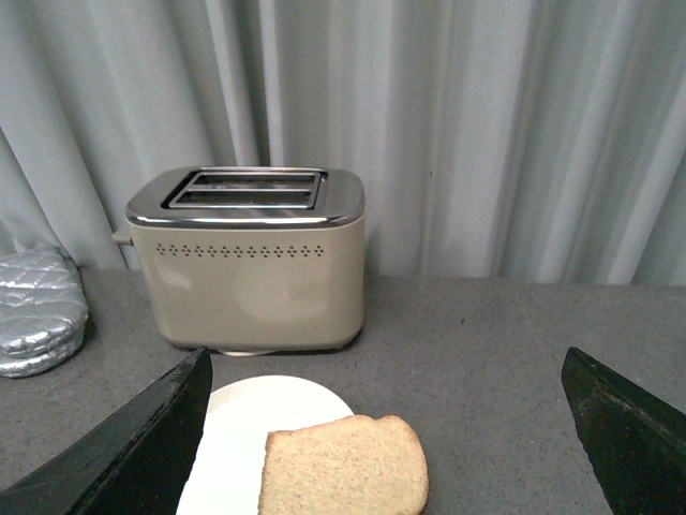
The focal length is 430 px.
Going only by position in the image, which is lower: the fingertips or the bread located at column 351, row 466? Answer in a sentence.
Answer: In the image, the bread located at column 351, row 466 appears lower than the fingertips.
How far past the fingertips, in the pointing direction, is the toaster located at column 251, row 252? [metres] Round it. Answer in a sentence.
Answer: Looking down the gripper's axis, the fingertips are behind the toaster located at column 251, row 252 by 0.30 m.
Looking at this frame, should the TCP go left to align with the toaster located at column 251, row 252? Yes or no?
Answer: Yes.
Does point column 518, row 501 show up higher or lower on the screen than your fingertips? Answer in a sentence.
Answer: Point column 518, row 501 is lower in the picture.
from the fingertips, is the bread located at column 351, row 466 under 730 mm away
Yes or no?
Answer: Yes.
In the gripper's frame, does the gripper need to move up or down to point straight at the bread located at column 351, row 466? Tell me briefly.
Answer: It's down.
